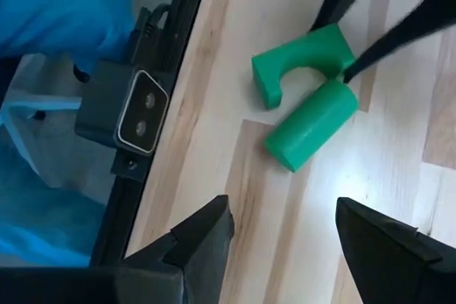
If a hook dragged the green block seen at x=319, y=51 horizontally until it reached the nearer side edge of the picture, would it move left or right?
right
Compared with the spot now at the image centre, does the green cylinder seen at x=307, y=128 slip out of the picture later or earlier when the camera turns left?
earlier
